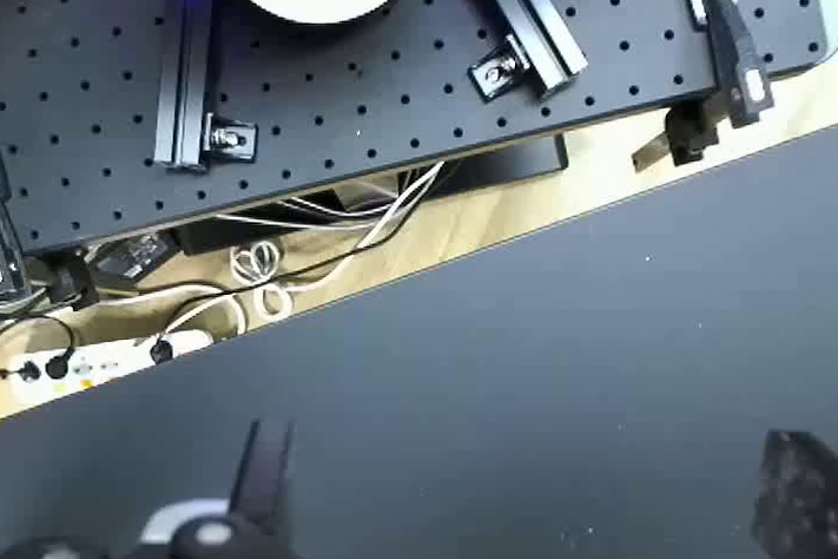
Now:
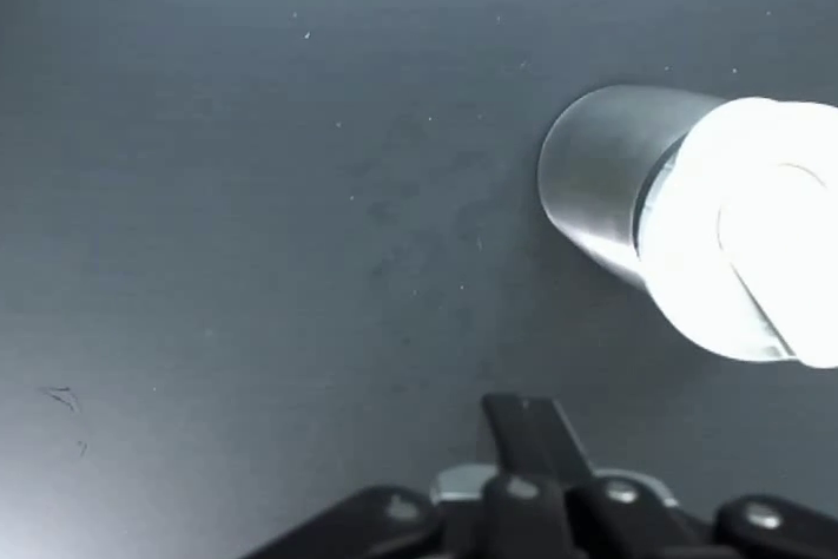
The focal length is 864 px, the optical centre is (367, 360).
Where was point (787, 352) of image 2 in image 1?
out of view
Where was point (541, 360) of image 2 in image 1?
out of view
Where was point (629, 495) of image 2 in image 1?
on the gripper
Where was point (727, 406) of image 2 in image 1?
out of view
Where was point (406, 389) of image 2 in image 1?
out of view
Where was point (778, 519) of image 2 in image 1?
on the gripper
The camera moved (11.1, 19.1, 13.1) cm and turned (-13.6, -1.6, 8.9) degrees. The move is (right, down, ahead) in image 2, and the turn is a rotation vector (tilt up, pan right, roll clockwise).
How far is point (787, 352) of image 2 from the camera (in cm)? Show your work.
Match in image 1: out of view, so can't triangulate
Depth ≈ 29.5 cm
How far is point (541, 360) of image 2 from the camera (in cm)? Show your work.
Match in image 1: out of view, so can't triangulate
Depth ≈ 55.4 cm
